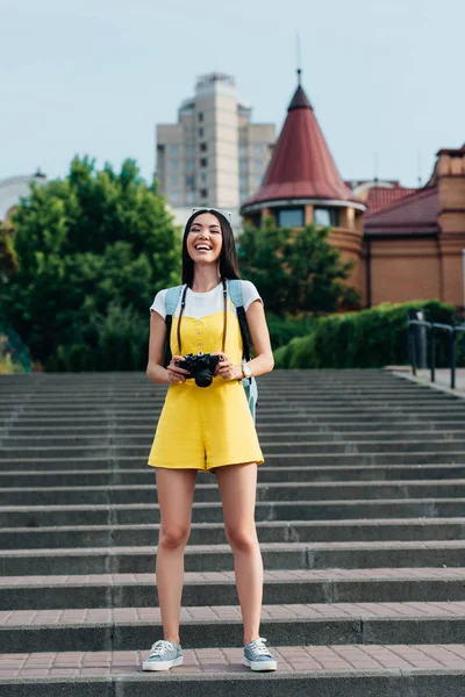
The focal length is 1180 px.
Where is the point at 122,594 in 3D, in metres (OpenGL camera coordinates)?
(-0.61, -1.36, -6.50)

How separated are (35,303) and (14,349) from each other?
3.85 metres

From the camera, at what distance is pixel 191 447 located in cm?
484

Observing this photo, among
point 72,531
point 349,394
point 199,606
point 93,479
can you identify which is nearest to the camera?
point 199,606

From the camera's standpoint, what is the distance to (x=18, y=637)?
5762 millimetres

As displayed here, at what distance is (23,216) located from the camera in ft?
151

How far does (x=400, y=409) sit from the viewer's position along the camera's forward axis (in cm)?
1362

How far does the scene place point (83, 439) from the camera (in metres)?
11.7

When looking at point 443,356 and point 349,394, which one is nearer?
point 349,394

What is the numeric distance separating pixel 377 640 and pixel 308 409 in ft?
25.8

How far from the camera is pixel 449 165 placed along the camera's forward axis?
153ft

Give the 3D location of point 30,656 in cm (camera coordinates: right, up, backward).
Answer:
(-95, -145, -555)

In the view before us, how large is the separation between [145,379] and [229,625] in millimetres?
11589

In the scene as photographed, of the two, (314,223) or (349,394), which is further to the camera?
(314,223)

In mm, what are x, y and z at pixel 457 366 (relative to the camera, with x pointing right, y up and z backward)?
(4454, -357, -23328)

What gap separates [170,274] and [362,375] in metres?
26.6

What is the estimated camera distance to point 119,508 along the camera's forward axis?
8.55m

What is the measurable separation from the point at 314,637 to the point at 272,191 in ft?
141

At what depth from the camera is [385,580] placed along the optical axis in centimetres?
652

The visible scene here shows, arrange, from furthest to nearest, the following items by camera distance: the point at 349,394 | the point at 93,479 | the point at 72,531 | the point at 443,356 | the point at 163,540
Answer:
1. the point at 443,356
2. the point at 349,394
3. the point at 93,479
4. the point at 72,531
5. the point at 163,540

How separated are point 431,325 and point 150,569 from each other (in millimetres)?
9515

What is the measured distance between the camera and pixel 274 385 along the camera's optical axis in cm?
1642

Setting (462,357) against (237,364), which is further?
(462,357)
